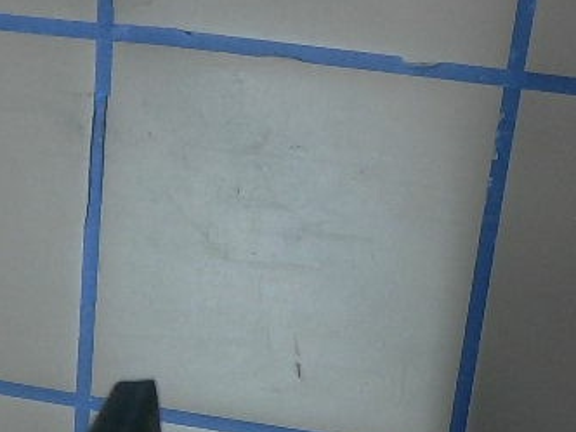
What's the z-distance of the spot at (160, 181) from the camera?
a: 501 millimetres
b: 257 millimetres
a
How far off is the spot at (373, 143) from whoever took this picture?
a: 225 millimetres
b: 475 millimetres
b
Find the depth of the spot at (217, 163).
a: 1704 millimetres
b: 493 millimetres
c: 917 millimetres
d: 3168 millimetres
b
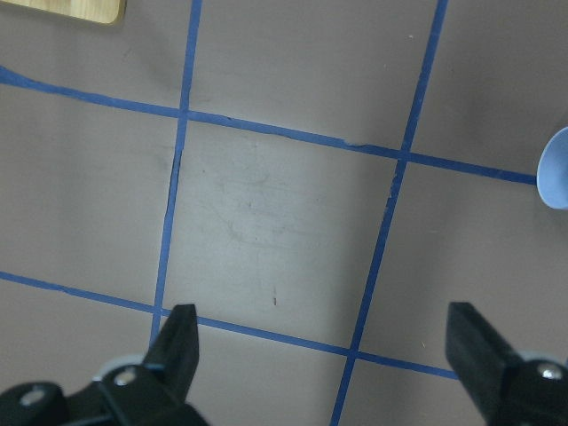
What's the z-distance of the spot at (391, 102) from the camera?
a: 244 millimetres
b: 763 millimetres
c: 1348 millimetres
d: 432 millimetres
d
How far off is the spot at (352, 59) from whoever took this picture?
a: 857 millimetres
b: 429 millimetres
b
Find the depth of the spot at (172, 336).
a: 266 millimetres
b: 77 millimetres
c: 176 millimetres
d: 116 millimetres
d
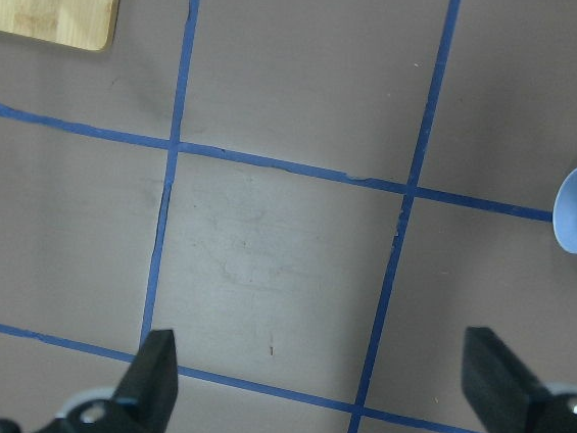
What's the z-distance of the spot at (519, 272) from the camera?
a: 985 millimetres
b: 473 millimetres
b
How far off is the spot at (420, 373) from whoever took this picture?
a: 1016 millimetres
b: 489 millimetres
b
Find the depth of the spot at (114, 273).
a: 1416 millimetres
b: 505 millimetres
c: 1005 millimetres
d: 712 millimetres
b
